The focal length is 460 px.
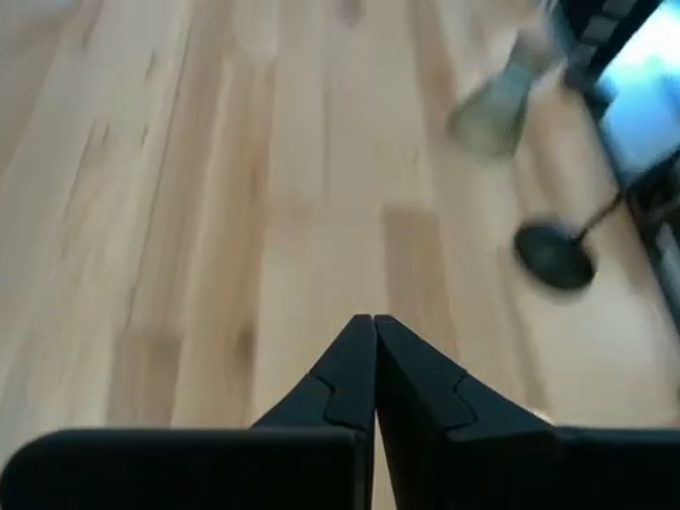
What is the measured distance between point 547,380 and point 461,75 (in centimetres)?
31.9

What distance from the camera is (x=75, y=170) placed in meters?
0.32

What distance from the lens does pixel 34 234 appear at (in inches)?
11.51

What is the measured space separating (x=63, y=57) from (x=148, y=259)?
0.687ft

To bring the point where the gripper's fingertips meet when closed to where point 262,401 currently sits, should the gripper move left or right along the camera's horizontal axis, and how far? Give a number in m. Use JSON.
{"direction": "left", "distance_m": 0.055}

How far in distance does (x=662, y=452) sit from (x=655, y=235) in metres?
0.44

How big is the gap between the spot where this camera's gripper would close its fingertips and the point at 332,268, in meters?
0.22

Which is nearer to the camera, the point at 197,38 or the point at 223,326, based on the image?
the point at 223,326

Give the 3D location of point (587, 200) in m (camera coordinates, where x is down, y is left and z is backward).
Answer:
(-0.050, -0.228, -0.426)

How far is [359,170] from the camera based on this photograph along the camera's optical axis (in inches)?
15.05

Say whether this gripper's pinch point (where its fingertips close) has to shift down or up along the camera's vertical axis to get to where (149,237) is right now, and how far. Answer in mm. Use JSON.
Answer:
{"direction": "up", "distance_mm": 32}

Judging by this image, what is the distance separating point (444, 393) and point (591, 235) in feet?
1.30

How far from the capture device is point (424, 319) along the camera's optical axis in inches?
12.79

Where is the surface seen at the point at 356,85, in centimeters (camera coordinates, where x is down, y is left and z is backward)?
(-16.0, -1.5, -43.6)

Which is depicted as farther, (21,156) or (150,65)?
(150,65)

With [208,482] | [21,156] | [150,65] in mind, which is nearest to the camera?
[208,482]

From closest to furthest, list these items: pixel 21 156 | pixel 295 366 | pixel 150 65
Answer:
pixel 295 366
pixel 21 156
pixel 150 65

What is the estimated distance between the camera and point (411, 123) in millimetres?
426

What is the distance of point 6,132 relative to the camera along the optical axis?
1.071 ft

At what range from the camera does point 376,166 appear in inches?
15.32

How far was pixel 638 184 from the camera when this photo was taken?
0.41 metres

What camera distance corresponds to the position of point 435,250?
0.36 metres

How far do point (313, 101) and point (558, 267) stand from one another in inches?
9.86

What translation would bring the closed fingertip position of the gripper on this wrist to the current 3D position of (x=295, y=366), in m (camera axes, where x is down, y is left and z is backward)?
(0.050, 0.037, -0.178)

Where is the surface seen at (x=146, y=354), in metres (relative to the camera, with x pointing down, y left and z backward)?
(0.060, 0.115, -0.270)

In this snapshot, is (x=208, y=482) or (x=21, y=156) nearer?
(x=208, y=482)

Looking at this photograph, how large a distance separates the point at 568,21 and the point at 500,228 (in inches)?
21.26
